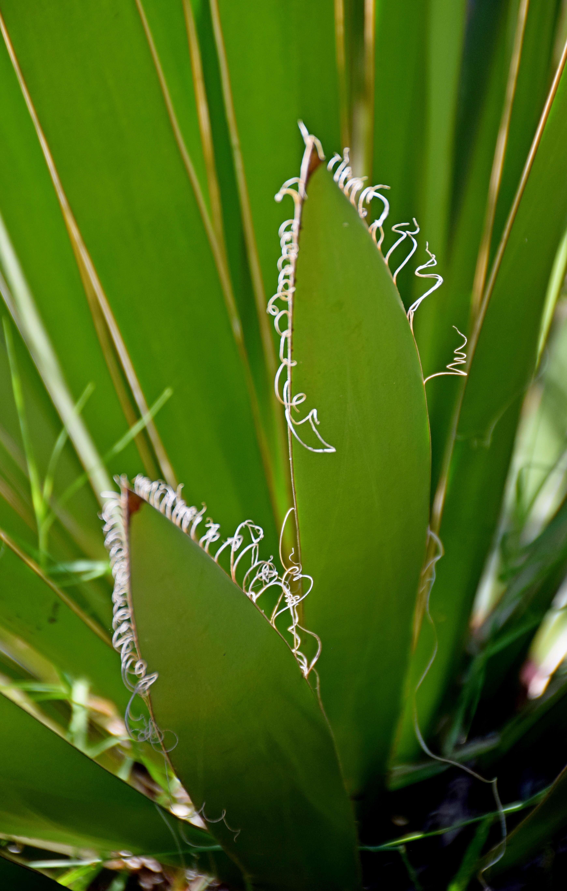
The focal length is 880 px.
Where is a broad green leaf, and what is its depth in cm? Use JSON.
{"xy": [357, 476], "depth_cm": 21.3}
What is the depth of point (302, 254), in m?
0.18
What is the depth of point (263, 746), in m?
0.22
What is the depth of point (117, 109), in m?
0.29
